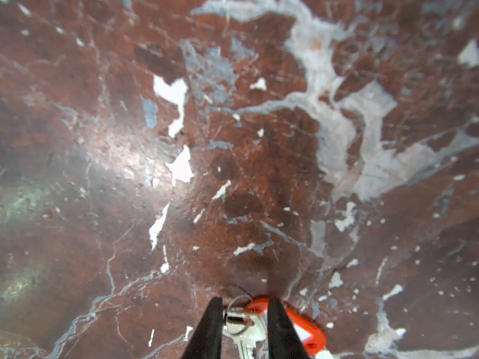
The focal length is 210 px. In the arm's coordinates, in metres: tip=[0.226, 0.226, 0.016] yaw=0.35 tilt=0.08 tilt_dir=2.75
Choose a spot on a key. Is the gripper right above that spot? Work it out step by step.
Key: at (253, 334)
Where the gripper would land: (240, 290)
Gap right in the picture ~ 0.006 m
Gap up in the picture ~ -0.021 m
Picture right, in the arm's axes = (cos(yaw), sin(yaw)) = (cos(0.35), sin(0.35)) = (0.939, 0.343)
Picture up, in the arm's axes = (-sin(yaw), cos(yaw)) = (-0.343, 0.939)
Move = gap right * picture right + gap up * picture up = 0.006 * (0.939, 0.343) + (-0.021) * (-0.343, 0.939) = (0.013, -0.018) m
Goal = tip + move = (0.226, 0.226) + (0.013, -0.018) = (0.239, 0.208) m
Length of the move = sqrt(0.013**2 + (-0.018)**2) = 0.022 m
Lined up (within 0.02 m)? 0.022 >= 0.02, so no
